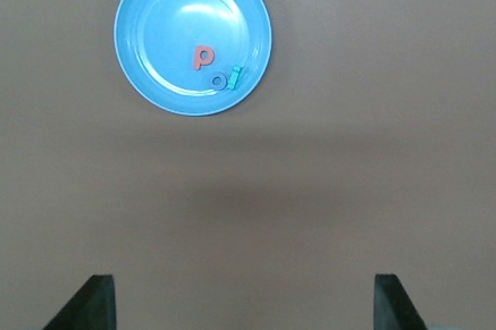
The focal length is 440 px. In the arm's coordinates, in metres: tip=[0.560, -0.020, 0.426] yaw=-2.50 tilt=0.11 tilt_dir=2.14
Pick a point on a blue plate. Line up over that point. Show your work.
Blue plate: at (193, 33)
Where the gripper would land: (268, 100)
Offset right in the picture ≈ -0.095 m
Offset up in the picture ≈ 0.091 m
Picture right, in the arm's axes = (cos(yaw), sin(yaw)) = (cos(-2.50), sin(-2.50)) = (-0.801, -0.598)
Picture up, in the arm's axes = (-sin(yaw), cos(yaw)) = (0.598, -0.801)
Move = offset right × picture right + offset up × picture up = -0.095 × (-0.801, -0.598) + 0.091 × (0.598, -0.801) = (0.131, -0.016) m
Target = tip + move = (0.560, -0.020) + (0.131, -0.016) = (0.691, -0.036) m
Distance to move = √(0.131² + (-0.016)²) = 0.132 m
Lined up before the move (within 0.02 m)? 0.132 ≥ 0.02, so no
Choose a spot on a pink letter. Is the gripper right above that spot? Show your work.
Pink letter: at (200, 60)
Where the gripper would land: (268, 100)
Offset right in the picture ≈ -0.087 m
Offset up in the picture ≈ 0.055 m
Picture right, in the arm's axes = (cos(yaw), sin(yaw)) = (cos(-2.50), sin(-2.50)) = (-0.801, -0.598)
Picture up, in the arm's axes = (-sin(yaw), cos(yaw)) = (0.598, -0.801)
Move = offset right × picture right + offset up × picture up = -0.087 × (-0.801, -0.598) + 0.055 × (0.598, -0.801) = (0.103, 0.008) m
Target = tip + move = (0.560, -0.020) + (0.103, 0.008) = (0.663, -0.012) m
Distance to move = √(0.103² + 0.008²) = 0.103 m
Lined up (within 0.02 m)? 0.103 ≥ 0.02, so no
